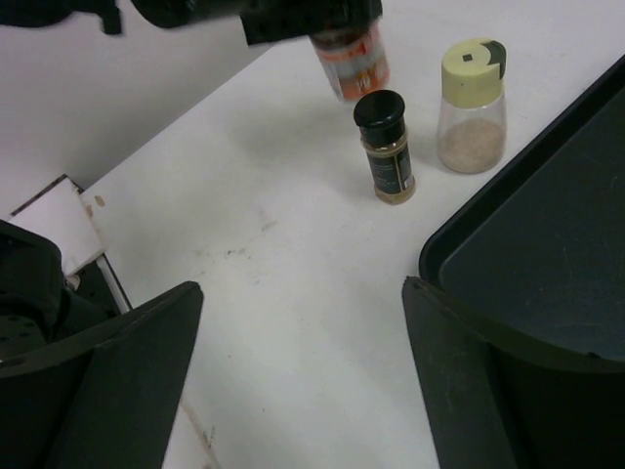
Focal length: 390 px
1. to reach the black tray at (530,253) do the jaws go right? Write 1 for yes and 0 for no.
1
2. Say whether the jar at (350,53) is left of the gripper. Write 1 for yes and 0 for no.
0
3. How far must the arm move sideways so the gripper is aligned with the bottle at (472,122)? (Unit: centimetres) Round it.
Right by 14 cm
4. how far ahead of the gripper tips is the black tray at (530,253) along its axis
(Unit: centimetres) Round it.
~11 cm
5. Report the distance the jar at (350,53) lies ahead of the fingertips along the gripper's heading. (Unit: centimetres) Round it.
~24 cm
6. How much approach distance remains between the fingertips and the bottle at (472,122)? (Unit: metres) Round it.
~0.20 m
